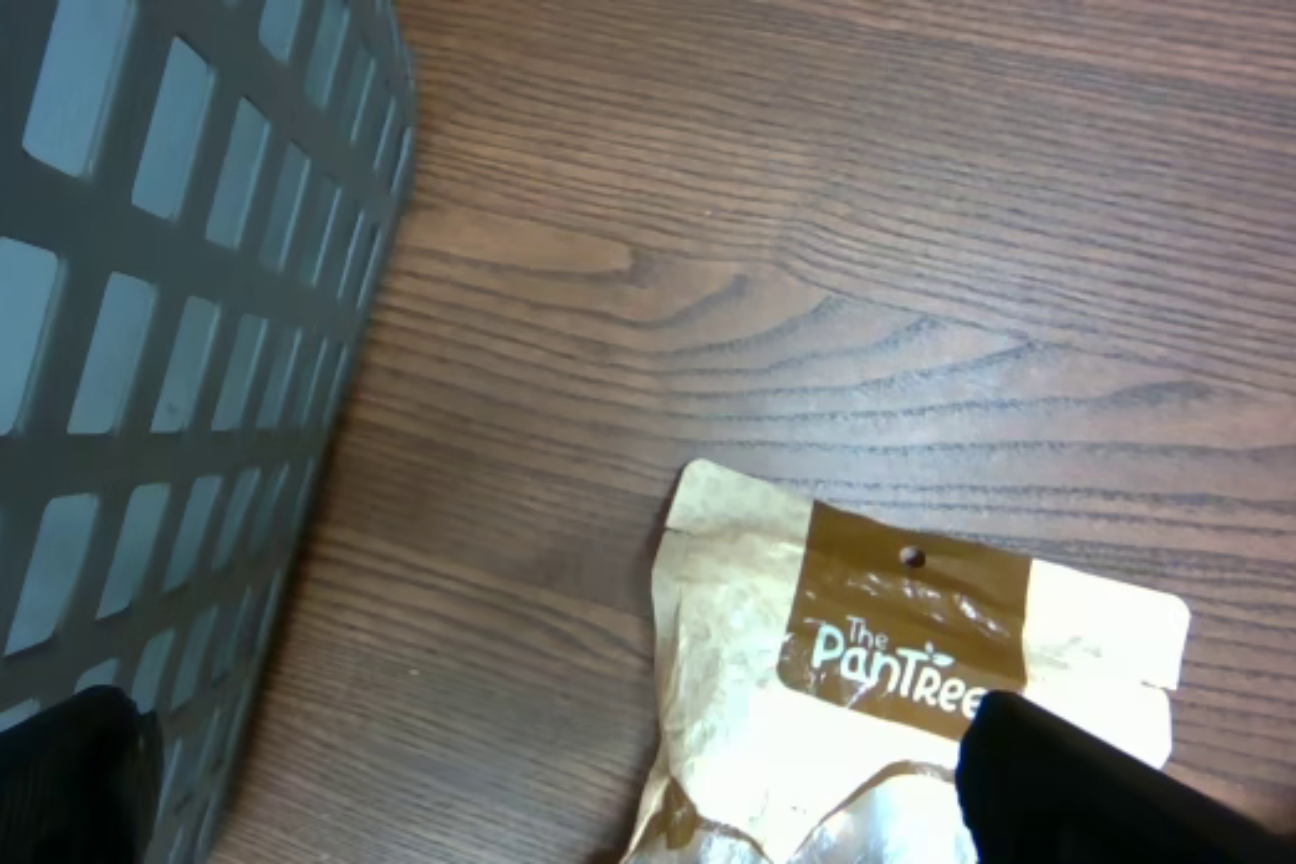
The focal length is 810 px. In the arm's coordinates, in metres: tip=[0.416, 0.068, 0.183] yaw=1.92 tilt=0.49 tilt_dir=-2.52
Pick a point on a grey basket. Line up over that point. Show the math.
Grey basket: pixel (31, 324)
Spot straight below the gripper: (604, 558)
Offset right in the picture ≈ -0.073 m
Offset up in the picture ≈ 0.051 m
Picture right, in the arm's axes = (cos(yaw), sin(yaw)) = (cos(1.92), sin(1.92)) = (-0.342, 0.940)
Picture up, in the arm's axes = (-sin(yaw), cos(yaw)) = (-0.940, -0.342)
Move = offset right × picture right + offset up × picture up = -0.073 × (-0.342, 0.940) + 0.051 × (-0.940, -0.342) = (-0.023, -0.086) m
Target = tip + move = (0.416, 0.068) + (-0.023, -0.086) = (0.393, -0.018) m
Length of the move = √((-0.023)² + (-0.086)²) = 0.089 m
Lined up to begin with (within 0.02 m)? 0.089 ≥ 0.02, so no
